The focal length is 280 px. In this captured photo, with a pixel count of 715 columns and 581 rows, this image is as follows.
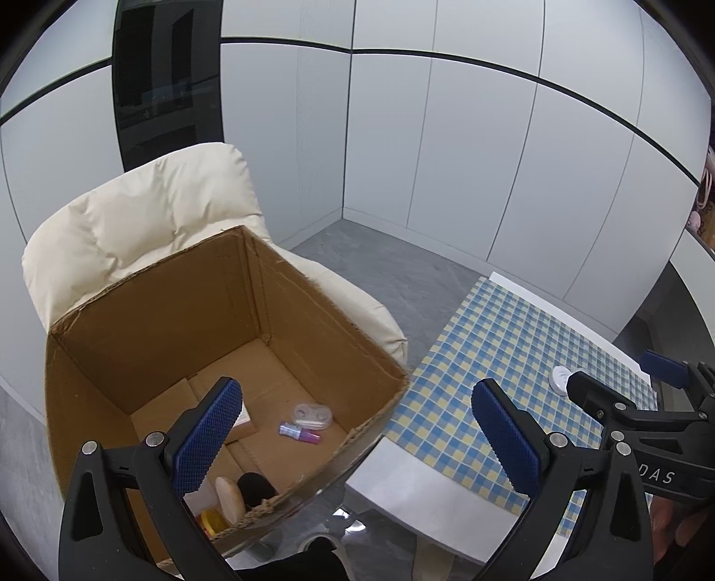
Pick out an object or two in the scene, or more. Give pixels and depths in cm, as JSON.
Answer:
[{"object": "small purple tube", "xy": [300, 432], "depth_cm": 32.9}, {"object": "cream chair", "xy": [148, 215], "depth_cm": 37.8}]

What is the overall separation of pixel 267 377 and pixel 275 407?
53mm

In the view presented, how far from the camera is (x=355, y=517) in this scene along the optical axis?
0.563m

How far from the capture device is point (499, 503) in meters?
0.240

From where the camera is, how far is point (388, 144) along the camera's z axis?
120.5 cm

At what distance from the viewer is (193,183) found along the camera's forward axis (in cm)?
41.4

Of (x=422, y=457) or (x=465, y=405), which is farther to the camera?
(x=465, y=405)

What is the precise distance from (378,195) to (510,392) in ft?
4.247

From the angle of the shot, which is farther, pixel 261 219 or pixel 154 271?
pixel 261 219

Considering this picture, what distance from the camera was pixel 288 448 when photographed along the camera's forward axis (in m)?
0.325

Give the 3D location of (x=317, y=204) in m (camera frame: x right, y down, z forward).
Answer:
(-0.204, -0.527, 1.396)

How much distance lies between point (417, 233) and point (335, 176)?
552mm

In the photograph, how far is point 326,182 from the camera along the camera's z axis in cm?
137.0

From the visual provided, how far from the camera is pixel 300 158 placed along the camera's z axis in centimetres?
112.6

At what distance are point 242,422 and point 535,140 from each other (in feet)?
4.280

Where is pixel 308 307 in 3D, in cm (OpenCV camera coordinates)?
(-4.9, 0.5, 28.3)

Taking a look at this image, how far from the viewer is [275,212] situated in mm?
1172

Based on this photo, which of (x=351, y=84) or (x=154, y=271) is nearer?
(x=154, y=271)
